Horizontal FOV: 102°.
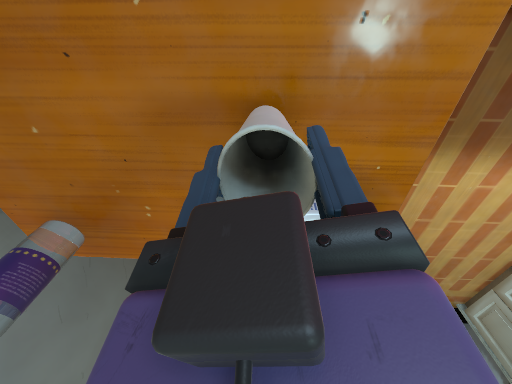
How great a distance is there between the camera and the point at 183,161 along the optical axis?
0.26m

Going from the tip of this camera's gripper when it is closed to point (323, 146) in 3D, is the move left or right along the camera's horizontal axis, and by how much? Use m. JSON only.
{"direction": "right", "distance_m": 0.031}

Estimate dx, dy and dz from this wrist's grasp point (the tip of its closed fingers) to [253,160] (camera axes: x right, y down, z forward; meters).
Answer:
(-0.010, 0.000, 0.042)

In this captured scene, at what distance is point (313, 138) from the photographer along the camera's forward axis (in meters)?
0.13

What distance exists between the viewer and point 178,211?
1.027ft

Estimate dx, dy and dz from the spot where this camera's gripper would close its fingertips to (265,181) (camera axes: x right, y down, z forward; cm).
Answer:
(0.0, 2.0, 2.9)

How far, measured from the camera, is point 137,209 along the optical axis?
1.032 ft

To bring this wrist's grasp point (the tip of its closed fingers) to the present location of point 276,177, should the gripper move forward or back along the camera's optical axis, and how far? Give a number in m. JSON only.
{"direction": "forward", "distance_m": 0.032}

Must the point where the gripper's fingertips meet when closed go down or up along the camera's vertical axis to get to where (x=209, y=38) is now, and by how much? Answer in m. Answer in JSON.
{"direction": "up", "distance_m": 0.106}

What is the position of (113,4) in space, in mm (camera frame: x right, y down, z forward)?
(-119, -156, 174)

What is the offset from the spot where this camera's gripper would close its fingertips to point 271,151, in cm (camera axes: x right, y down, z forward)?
(0.7, -1.0, 4.8)

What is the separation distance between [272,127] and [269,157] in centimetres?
10.1

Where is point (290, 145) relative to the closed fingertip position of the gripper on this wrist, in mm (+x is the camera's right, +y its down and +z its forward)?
(23, -12, 33)

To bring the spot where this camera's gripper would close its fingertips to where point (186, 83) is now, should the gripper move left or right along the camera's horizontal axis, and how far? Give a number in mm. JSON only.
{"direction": "left", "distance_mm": 77}

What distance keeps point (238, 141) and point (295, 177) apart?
0.174ft

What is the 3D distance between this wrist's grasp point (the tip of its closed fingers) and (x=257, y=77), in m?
0.09

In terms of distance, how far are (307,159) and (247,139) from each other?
0.08 metres

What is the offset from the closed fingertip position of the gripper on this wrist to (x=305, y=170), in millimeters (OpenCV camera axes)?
(26, 15, -10)

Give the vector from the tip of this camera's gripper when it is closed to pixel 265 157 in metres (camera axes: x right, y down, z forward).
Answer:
(0.002, -0.005, 0.052)

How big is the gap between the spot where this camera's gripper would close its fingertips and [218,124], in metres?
0.10
